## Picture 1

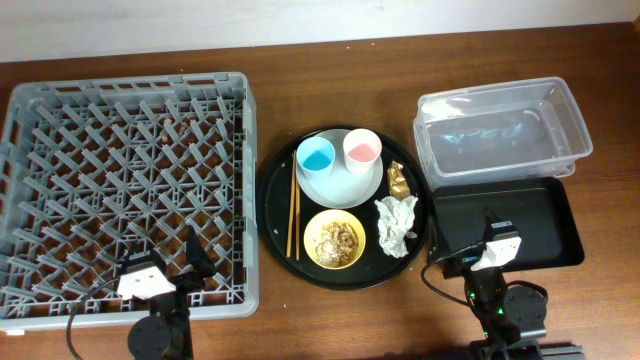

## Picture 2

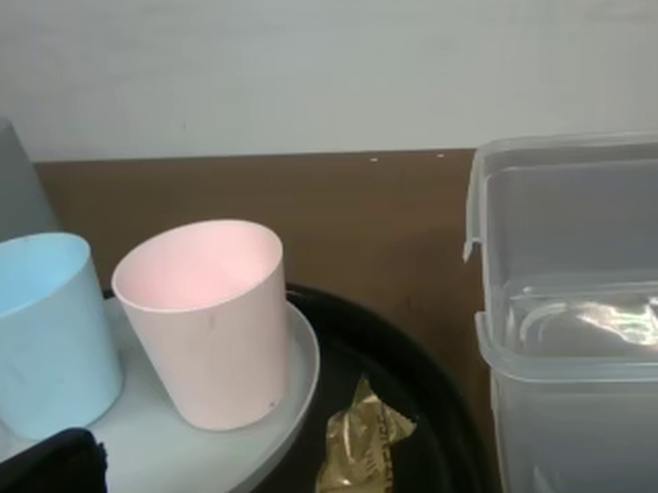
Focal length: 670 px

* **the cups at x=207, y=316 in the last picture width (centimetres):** 6.6
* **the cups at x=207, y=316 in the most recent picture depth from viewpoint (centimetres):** 28.1
